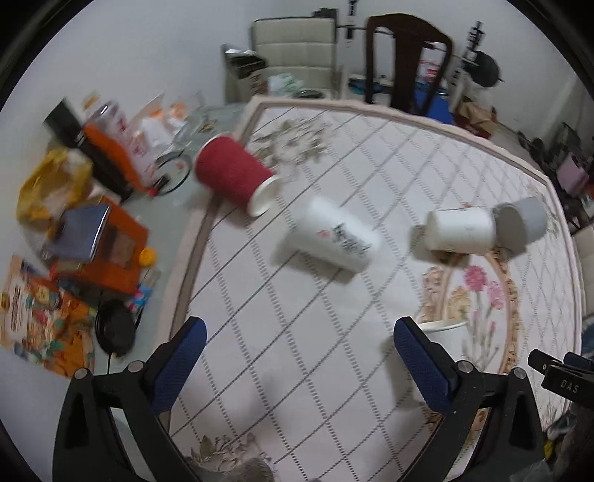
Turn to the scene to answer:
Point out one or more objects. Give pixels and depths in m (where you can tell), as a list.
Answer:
- red cup [232, 174]: 0.277 m
- plain white cup [460, 231]: 0.242 m
- grey cup [520, 224]
- dark wooden chair [404, 62]
- patterned tablecloth [297, 333]: 0.262 m
- white printed cup [334, 233]: 0.245 m

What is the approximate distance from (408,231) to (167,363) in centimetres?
32.3

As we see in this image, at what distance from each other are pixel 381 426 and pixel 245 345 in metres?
0.205

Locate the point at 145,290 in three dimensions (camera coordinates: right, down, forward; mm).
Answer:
(-231, 59, 286)

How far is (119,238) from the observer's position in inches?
9.77

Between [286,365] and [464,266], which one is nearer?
[286,365]

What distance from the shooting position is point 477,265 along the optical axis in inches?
10.92

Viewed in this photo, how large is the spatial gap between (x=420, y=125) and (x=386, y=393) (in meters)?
0.512

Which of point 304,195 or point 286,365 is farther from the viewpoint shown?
point 304,195

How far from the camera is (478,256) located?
0.283 m

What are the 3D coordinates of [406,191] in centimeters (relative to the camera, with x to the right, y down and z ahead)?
(17.4, -9.8, 33.0)

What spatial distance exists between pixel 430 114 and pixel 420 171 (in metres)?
1.293

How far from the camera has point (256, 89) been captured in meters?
0.723

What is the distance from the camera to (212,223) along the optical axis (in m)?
0.324

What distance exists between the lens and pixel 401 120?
0.400 metres

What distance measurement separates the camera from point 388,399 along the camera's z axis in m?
0.222

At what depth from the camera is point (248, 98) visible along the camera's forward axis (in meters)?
0.753
